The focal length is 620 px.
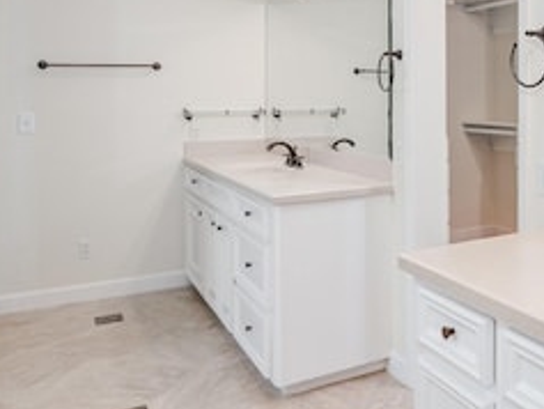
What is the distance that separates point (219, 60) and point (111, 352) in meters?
1.90

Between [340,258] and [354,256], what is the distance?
0.07 m

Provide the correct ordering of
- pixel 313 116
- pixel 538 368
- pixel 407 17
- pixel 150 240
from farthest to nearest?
pixel 150 240 > pixel 313 116 > pixel 407 17 > pixel 538 368

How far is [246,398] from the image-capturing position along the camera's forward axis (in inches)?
117

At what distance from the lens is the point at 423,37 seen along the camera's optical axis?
263 centimetres

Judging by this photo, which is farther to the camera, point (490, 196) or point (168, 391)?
point (490, 196)

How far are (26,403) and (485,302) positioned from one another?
2426mm

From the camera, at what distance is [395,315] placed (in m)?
2.98

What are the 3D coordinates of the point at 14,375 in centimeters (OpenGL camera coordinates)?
(-108, -73, -350)

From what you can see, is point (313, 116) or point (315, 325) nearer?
point (315, 325)

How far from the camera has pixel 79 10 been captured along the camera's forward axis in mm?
4184

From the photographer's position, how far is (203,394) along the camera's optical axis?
3.08m

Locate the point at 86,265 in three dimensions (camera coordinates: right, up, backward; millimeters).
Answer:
(-1056, -326, -4470)

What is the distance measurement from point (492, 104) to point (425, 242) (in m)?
2.75

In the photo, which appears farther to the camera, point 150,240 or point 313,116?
point 150,240

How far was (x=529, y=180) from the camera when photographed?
194cm

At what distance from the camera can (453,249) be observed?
1680mm

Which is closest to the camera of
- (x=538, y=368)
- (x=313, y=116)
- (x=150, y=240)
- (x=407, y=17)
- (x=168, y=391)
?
(x=538, y=368)

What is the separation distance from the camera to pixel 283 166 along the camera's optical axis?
12.7 feet

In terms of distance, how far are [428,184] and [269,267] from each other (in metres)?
0.75

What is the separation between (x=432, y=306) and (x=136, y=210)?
3.17 metres

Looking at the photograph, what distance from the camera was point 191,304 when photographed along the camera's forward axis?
4.28 metres

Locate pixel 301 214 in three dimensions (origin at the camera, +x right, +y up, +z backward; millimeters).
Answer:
(145, -37, -2779)
